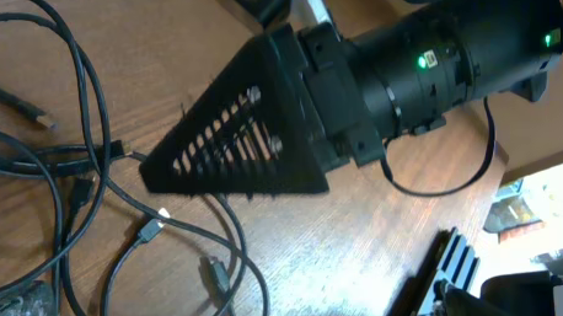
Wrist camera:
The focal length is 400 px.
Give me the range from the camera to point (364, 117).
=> Approx. 17 centimetres
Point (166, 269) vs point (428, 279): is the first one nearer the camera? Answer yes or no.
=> Yes
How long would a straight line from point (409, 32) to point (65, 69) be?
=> Approx. 31 centimetres
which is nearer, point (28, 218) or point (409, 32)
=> Point (409, 32)
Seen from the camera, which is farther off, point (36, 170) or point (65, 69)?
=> Point (65, 69)
